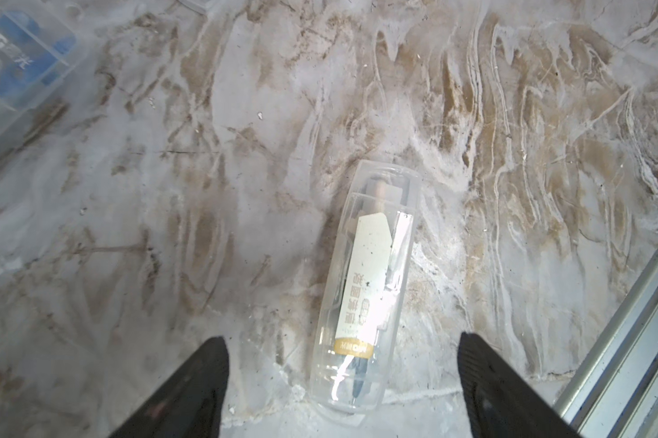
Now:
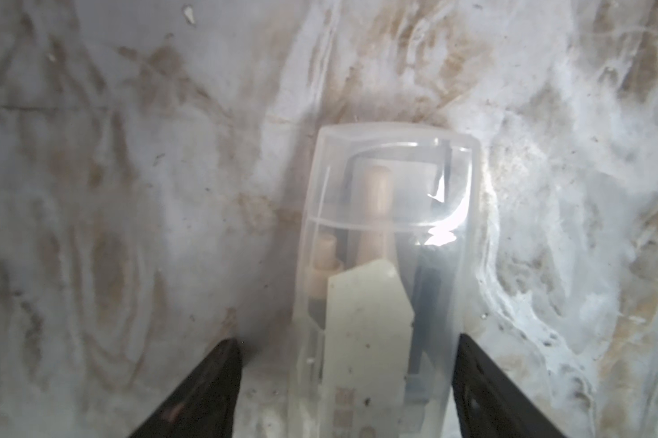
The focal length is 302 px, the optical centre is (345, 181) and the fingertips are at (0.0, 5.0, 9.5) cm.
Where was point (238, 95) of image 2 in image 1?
[278, 147]
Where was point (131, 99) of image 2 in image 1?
[230, 148]
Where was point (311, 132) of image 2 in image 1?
[311, 163]
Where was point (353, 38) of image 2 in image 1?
[328, 125]
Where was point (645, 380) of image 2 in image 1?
[489, 295]
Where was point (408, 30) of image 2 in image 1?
[350, 123]
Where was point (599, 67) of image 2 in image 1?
[428, 138]
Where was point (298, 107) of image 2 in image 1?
[305, 153]
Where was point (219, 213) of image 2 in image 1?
[266, 201]
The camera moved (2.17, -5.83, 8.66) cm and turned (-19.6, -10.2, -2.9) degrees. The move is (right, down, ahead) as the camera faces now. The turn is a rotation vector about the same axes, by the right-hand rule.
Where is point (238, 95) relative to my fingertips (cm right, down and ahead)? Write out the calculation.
Same point in image 1: (278, 147)
Lens distortion: small
Corrected for the turn = (278, 147) rotated by (19.6, 10.2, 2.9) degrees = (334, 33)
Disparity in x = 334 - 238 = 96 px
Pixels from centre = 334 - 345 = -11 px
Depth = (focal length × move right - pixels from centre × move ahead) / disparity = (302 × 2.17 - (-11) × 8.66) / 96 = (655.34 - (-95.26)) / 96 = 750.6 / 96 = 7.8 cm
Right of the camera = (x - centre x) × depth / focal length = (238 - 345) × 7.8 / 302 = -2.8 cm
Down from the camera = (y - centre y) × depth / focal length = (95 - 181) × 7.8 / 302 = -2.2 cm
Offset = (right, down, depth) - fingertips = (-2.8, -2.2, 7.8) - (0.0, 5.0, 9.5) = (-2.8, -7.2, -1.7) cm
Between the fingers? no
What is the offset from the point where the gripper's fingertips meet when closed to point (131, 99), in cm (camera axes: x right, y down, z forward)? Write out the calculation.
Same point in image 1: (230, 148)
Lens distortion: small
Corrected for the turn = (230, 148) rotated by (19.6, 10.2, 2.9) degrees = (285, 34)
Disparity in x = 285 - 131 = 154 px
Pixels from centre = 285 - 345 = -60 px
Depth = (focal length × move right - pixels from centre × move ahead) / disparity = (302 × 2.17 - (-60) × 8.66) / 154 = (655.34 - (-519.6)) / 154 = 1174.94 / 154 = 7.6 cm
Right of the camera = (x - centre x) × depth / focal length = (131 - 345) × 7.6 / 302 = -5.4 cm
Down from the camera = (y - centre y) × depth / focal length = (99 - 181) × 7.6 / 302 = -2.1 cm
Offset = (right, down, depth) - fingertips = (-5.4, -2.1, 7.6) - (0.0, 5.0, 9.5) = (-5.4, -7.1, -1.9) cm
Between the fingers? no
